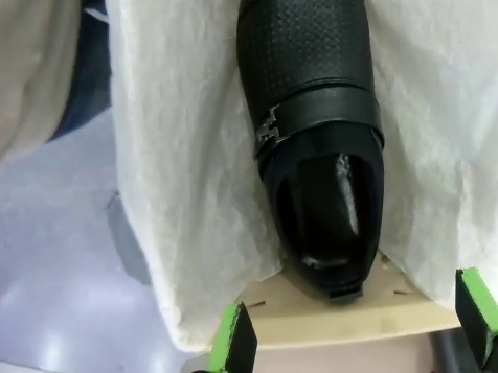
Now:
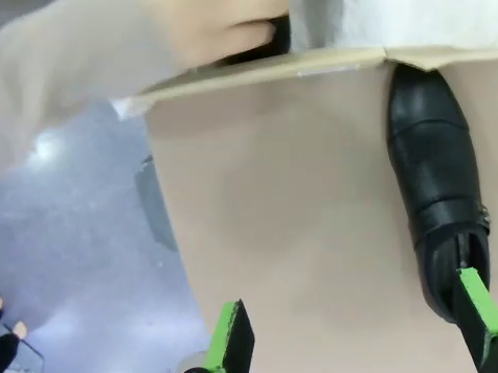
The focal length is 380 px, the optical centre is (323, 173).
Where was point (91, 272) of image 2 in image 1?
[44, 266]
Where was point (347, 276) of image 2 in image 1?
out of view
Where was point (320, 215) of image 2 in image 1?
[347, 362]
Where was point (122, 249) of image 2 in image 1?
[79, 248]
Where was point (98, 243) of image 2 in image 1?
[54, 239]
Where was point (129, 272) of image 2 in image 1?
[84, 270]
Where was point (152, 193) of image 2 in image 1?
[125, 227]
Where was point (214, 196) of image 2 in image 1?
hidden
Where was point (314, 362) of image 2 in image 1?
out of view
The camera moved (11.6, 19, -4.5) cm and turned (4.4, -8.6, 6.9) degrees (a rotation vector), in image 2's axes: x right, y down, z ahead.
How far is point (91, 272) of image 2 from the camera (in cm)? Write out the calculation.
Same point in image 1: (44, 266)
Lens distortion: too large to triangulate
Depth ≈ 147.6 cm
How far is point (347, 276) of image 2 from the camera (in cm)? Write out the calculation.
Same point in image 1: out of view, so can't triangulate
Depth ≈ 43.2 cm
